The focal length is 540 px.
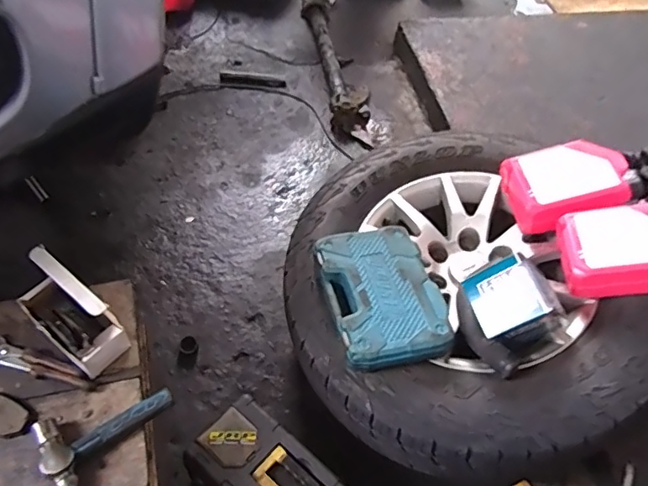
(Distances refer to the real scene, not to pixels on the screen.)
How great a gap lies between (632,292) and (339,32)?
148.7cm

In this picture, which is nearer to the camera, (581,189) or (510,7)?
(581,189)

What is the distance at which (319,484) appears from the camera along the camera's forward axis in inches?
35.40

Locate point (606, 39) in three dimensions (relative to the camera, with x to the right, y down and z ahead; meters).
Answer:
(0.954, -0.685, 1.909)

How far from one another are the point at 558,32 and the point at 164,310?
163.2 centimetres

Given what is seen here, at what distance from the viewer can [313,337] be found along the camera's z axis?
0.995m

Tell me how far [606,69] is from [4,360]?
1.862 m

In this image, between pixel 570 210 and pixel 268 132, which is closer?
pixel 570 210

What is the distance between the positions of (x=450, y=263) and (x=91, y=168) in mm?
1003

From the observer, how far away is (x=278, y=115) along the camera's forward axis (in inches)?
68.39

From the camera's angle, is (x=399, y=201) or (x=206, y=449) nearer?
(x=206, y=449)

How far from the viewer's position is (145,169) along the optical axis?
1522 mm

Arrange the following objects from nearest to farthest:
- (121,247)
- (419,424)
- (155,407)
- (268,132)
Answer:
(155,407) → (419,424) → (121,247) → (268,132)

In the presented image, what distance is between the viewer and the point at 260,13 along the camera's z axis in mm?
2051

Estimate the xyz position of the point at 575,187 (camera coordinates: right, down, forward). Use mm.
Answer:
(460, -100, 1018)

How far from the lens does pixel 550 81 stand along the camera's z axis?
5.750 feet

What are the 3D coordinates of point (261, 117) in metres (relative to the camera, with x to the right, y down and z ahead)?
(-0.201, -0.397, 1.719)

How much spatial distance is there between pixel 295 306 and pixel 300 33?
129.2 cm

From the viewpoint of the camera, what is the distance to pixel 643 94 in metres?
1.718

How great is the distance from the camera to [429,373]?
0.943 metres

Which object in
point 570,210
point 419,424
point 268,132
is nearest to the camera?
point 419,424

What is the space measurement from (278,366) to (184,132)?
0.831 m

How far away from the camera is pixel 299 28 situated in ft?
6.545
